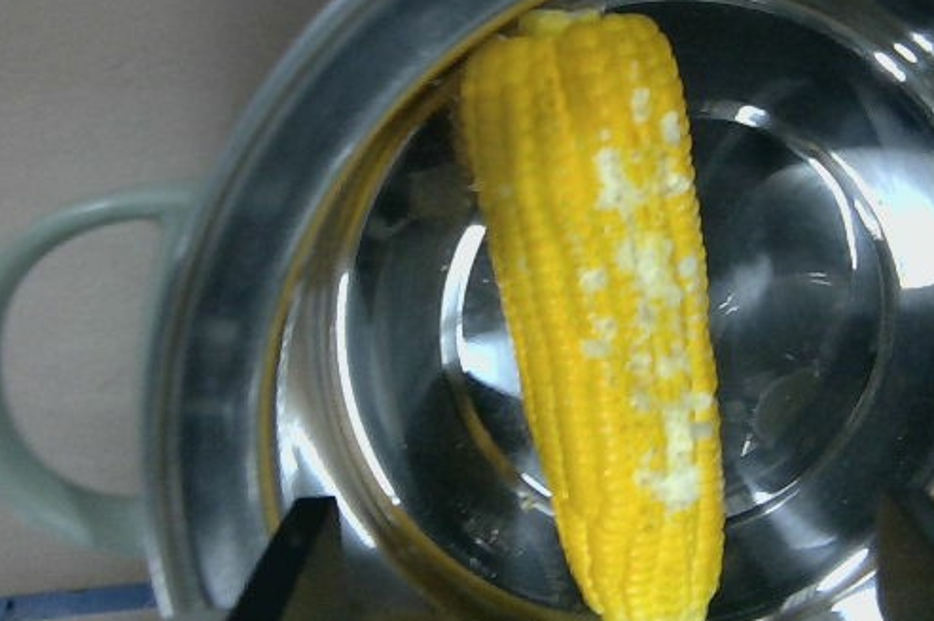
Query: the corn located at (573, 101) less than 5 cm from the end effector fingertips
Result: No.
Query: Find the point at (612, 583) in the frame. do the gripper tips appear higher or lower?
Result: Higher.
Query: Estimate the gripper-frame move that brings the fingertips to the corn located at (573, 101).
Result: Left 0.4 cm, up 7.5 cm, forward 3.4 cm.
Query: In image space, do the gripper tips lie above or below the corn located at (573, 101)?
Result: Below.
